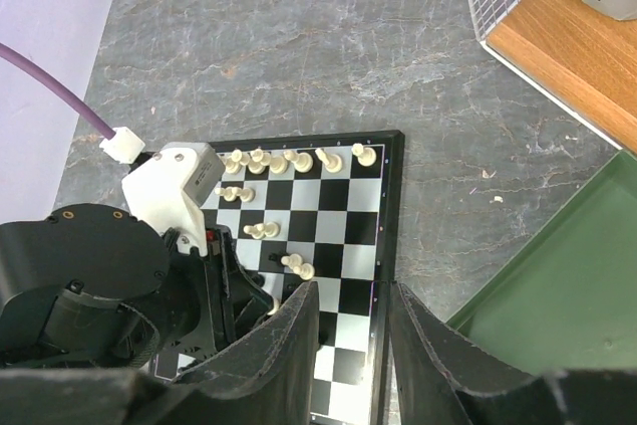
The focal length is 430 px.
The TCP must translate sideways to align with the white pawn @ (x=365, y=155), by 1.0 centimeters to the right.
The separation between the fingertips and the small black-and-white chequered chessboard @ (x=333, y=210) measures 27.6 centimeters.
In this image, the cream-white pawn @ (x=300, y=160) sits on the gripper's left.
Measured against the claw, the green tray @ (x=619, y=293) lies right.
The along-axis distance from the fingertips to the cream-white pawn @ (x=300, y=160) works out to 25.7 centimeters.
